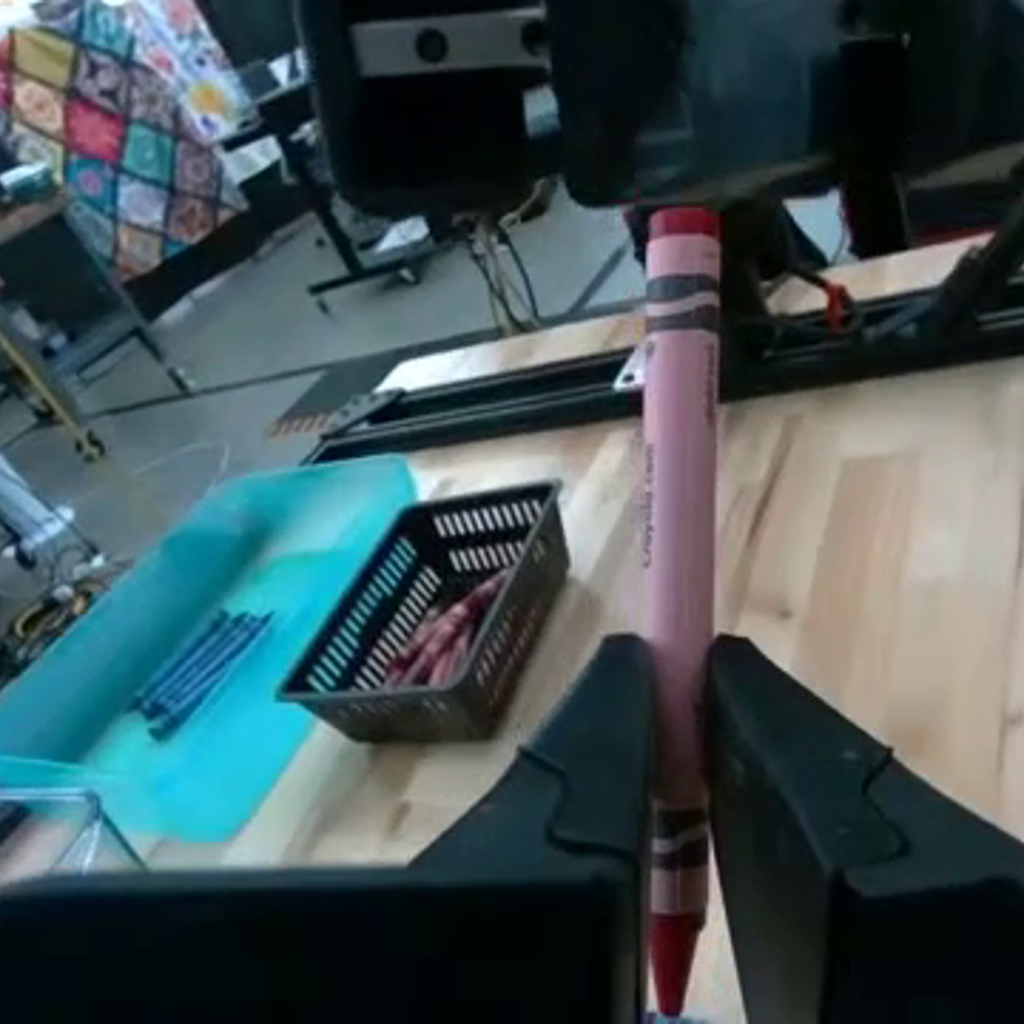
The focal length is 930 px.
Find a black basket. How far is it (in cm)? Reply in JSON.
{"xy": [470, 536], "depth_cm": 54.9}
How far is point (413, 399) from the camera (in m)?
0.80
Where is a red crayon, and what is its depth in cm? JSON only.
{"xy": [686, 228], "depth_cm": 10.2}
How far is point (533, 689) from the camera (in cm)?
46.2
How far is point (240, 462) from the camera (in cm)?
334.7
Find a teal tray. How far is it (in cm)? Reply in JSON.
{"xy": [268, 550], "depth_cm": 68.9}
